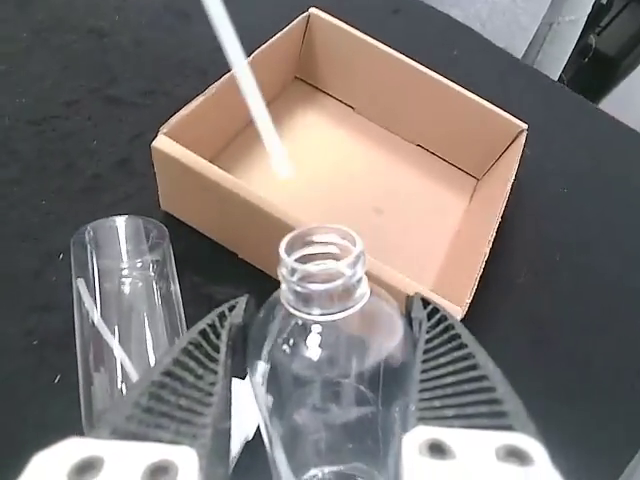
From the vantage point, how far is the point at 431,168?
31.0 centimetres

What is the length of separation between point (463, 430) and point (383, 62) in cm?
25.6

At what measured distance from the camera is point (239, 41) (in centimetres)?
33.4

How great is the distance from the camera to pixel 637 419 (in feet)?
0.81

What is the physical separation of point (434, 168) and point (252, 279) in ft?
0.50

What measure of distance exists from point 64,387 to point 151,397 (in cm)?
13.5

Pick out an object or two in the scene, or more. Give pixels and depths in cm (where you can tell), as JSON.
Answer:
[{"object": "clear open-necked bottle", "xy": [323, 263]}, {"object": "dip tube", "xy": [246, 86], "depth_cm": 26.2}, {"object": "box", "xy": [370, 169], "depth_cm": 29.7}]

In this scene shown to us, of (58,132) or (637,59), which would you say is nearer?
(58,132)

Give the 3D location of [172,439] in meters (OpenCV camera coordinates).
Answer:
(-0.026, 0.037, 0.082)

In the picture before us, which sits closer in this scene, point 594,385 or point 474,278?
point 474,278

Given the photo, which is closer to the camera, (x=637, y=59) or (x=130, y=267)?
(x=130, y=267)

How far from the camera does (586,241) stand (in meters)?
0.31

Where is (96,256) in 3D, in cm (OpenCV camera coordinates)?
(-9.4, 0.9, 19.6)

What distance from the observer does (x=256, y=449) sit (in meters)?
0.20

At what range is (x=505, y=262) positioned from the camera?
0.28 m

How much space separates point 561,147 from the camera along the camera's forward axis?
1.164 feet

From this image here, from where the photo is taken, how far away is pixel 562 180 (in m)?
0.34

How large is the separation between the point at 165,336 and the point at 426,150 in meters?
0.21
